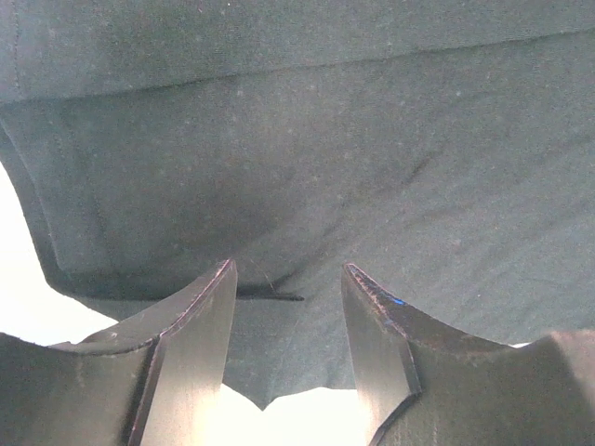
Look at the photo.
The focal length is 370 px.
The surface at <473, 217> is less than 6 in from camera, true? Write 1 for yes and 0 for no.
0

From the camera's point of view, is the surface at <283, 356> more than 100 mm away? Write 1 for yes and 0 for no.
1

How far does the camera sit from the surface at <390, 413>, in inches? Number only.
2.9

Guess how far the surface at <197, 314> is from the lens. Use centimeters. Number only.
9.2

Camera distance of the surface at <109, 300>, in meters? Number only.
0.178

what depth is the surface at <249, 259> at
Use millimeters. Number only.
194

